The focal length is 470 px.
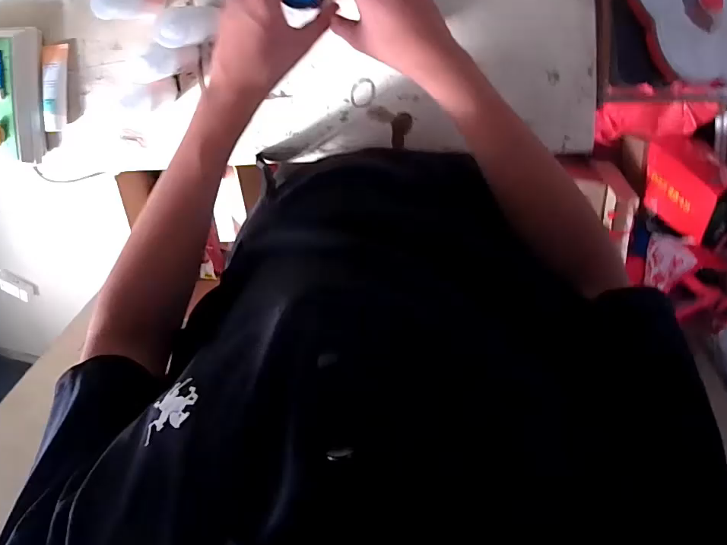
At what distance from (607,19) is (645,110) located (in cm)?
63.0

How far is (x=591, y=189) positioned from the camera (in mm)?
1127

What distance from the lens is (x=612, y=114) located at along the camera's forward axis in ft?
3.503

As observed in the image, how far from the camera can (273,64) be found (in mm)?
353

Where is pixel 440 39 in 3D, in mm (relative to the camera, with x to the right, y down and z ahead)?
(71, -191, 356)

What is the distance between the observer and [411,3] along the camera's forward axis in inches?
13.86

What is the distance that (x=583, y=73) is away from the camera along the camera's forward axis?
0.499 meters

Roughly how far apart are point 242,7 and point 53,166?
0.843m

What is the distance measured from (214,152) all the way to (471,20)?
1.092 feet

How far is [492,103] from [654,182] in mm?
956

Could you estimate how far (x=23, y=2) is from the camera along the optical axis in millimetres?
452

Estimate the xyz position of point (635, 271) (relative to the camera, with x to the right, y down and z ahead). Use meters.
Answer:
(0.876, 0.036, 1.319)

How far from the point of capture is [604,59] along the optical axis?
61.3 centimetres

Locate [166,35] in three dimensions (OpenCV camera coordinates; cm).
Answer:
(-19.3, -23.4, 39.2)

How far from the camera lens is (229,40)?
1.098 ft

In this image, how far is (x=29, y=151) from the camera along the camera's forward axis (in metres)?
0.541
